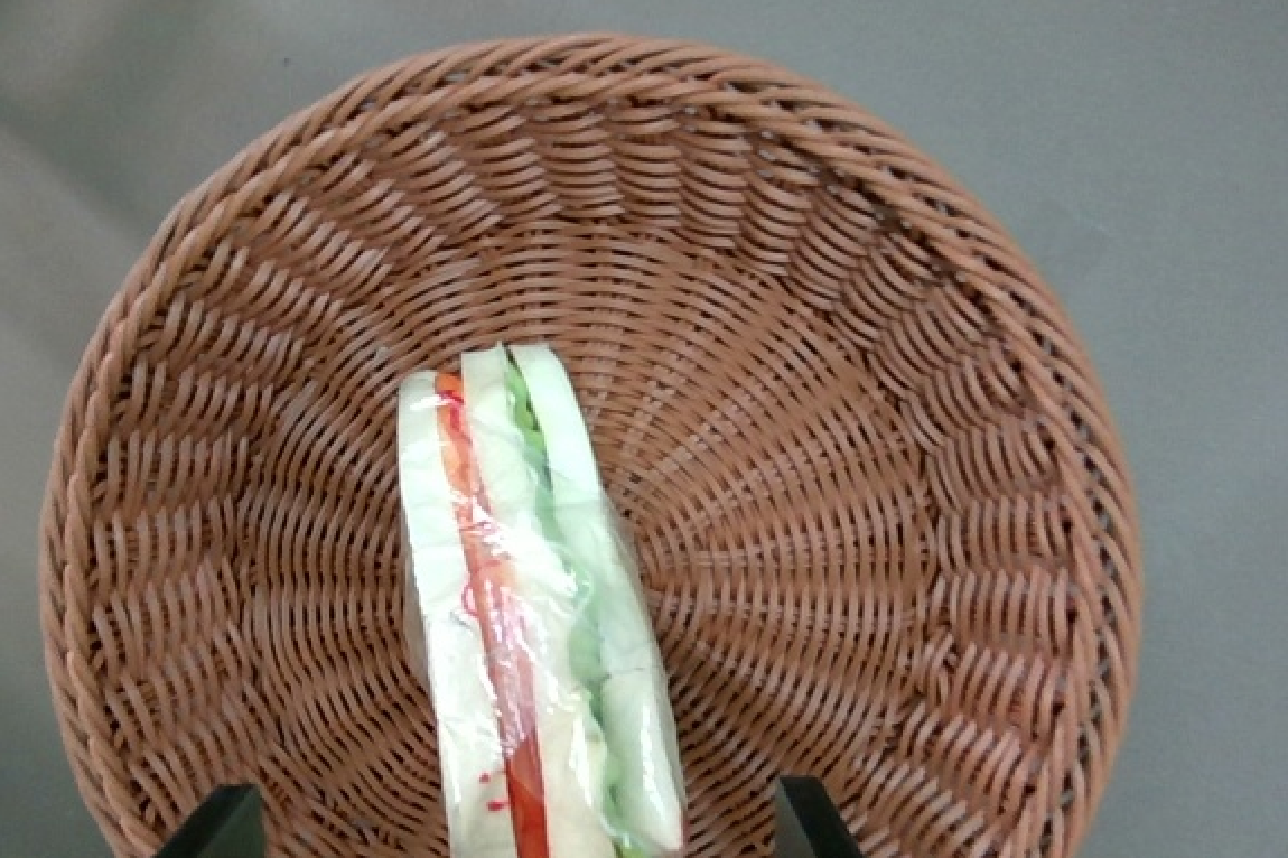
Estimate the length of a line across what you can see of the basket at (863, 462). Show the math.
Real size ≈ 28.4 cm
Edges: (45, 516), (1132, 516)
Size in pixels = 1132 − 45 = 1087 px
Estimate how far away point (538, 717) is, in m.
0.186
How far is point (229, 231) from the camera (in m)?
0.227
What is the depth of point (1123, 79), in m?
0.259
